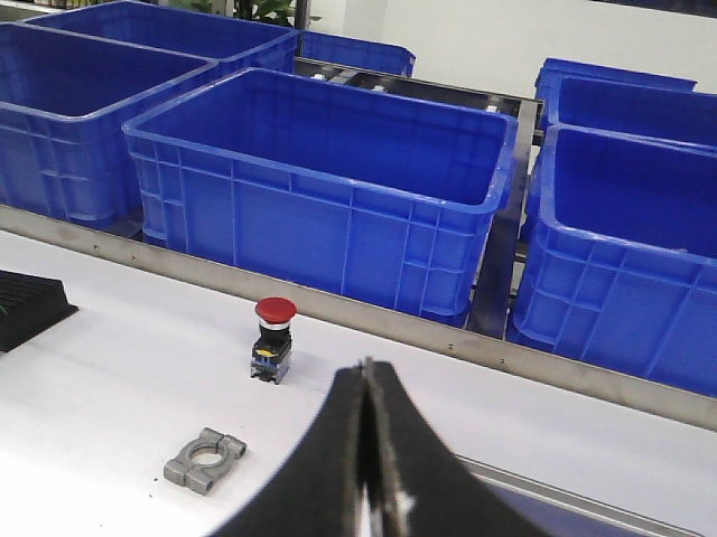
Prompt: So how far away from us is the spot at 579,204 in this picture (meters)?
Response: 0.816 m or so.

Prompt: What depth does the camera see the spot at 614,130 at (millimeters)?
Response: Roughly 1037 mm.

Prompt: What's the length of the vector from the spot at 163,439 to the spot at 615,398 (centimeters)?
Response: They're about 44.9 cm apart.

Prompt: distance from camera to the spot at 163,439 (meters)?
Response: The camera is 0.454 m from the spot at 163,439.

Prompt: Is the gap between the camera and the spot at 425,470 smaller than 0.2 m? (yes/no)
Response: Yes

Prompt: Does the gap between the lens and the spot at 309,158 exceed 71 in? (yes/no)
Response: No

